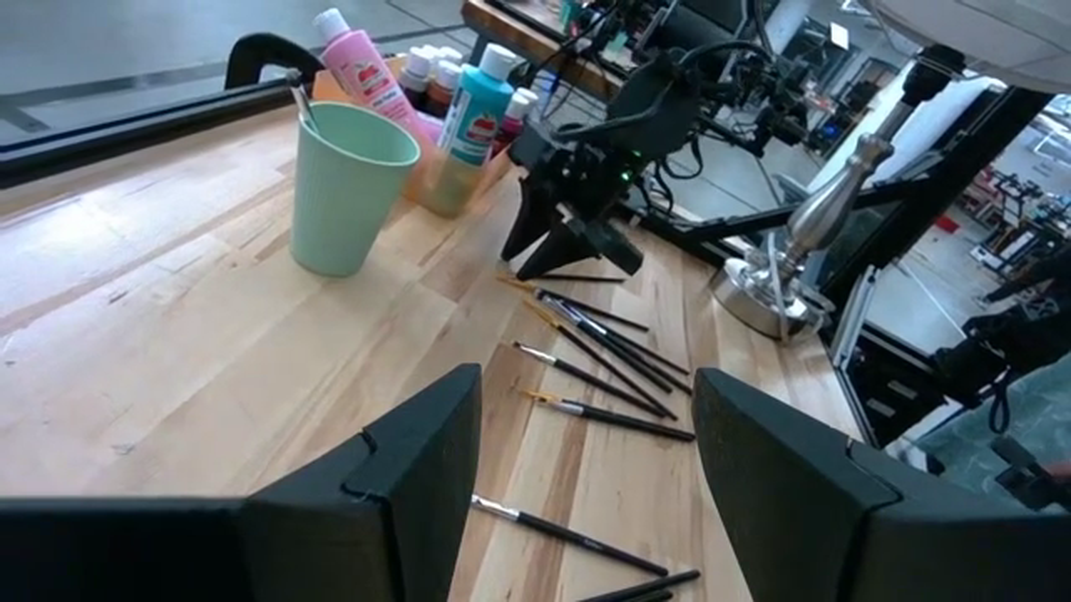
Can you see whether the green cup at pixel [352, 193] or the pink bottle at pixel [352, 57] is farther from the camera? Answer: The pink bottle.
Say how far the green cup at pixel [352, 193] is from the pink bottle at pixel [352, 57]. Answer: 22.4cm.
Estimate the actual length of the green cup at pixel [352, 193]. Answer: 12.4cm.
